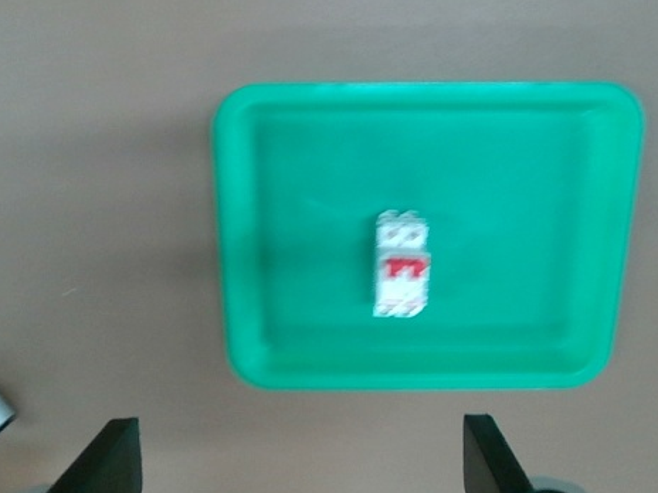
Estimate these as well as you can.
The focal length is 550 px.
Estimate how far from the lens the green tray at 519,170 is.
roughly 0.458 metres
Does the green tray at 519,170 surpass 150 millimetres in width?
yes
